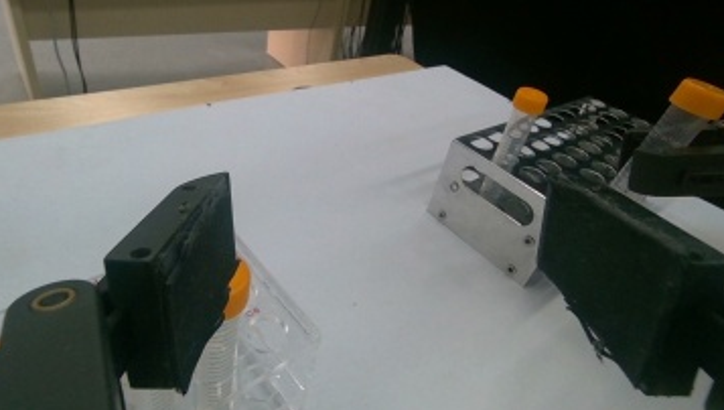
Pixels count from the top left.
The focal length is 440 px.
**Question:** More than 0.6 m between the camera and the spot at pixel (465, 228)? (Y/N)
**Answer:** N

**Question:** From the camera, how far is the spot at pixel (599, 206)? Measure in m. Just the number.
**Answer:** 0.083

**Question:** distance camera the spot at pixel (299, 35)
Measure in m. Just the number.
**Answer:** 2.025

